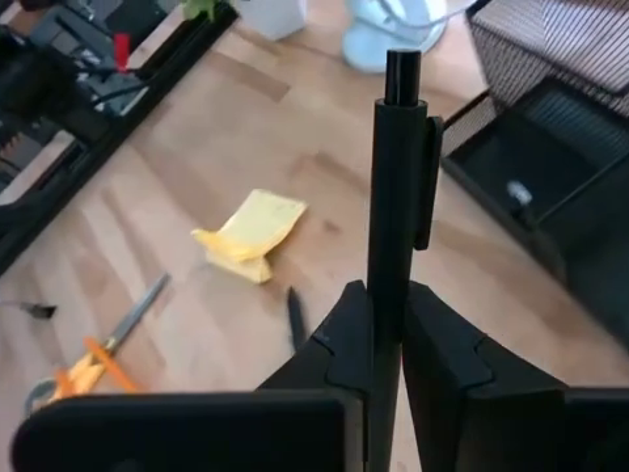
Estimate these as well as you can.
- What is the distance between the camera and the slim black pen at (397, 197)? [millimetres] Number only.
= 88
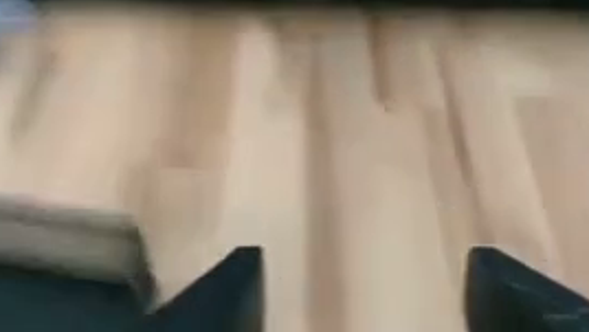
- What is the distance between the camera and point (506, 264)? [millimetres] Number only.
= 98
